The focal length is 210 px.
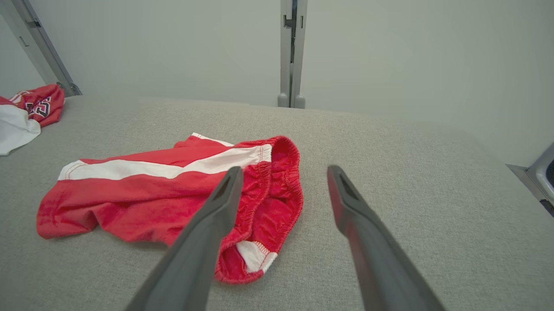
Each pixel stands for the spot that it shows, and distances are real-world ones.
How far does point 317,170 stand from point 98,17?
0.985 m

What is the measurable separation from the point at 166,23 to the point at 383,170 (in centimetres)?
83.7

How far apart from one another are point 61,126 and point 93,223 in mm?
309

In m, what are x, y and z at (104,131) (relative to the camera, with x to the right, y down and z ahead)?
(-0.325, -0.044, 0.394)

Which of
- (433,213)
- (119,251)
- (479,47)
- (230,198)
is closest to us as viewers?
(230,198)

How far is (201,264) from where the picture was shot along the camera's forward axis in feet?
0.207

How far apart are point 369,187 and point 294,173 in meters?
0.121

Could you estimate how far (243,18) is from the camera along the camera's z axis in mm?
690

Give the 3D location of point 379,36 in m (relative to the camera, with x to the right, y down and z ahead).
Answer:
(0.323, -0.372, 0.656)

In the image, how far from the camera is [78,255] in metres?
0.229

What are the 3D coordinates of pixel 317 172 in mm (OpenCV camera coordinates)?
(61, 26, 317)

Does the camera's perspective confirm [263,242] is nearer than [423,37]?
Yes

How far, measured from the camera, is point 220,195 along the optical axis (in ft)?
0.294

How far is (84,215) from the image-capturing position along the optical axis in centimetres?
23.5

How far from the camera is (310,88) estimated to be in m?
0.806

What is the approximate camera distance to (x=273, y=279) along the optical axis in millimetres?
213

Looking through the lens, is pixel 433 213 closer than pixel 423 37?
Yes

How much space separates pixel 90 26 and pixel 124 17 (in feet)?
0.556

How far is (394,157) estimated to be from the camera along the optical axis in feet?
1.149

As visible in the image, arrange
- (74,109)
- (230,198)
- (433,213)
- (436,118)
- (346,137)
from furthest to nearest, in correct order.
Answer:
(436,118)
(74,109)
(346,137)
(433,213)
(230,198)

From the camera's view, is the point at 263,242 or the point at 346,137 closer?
the point at 263,242

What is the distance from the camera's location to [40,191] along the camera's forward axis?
0.944ft

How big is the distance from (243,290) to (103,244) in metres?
0.171
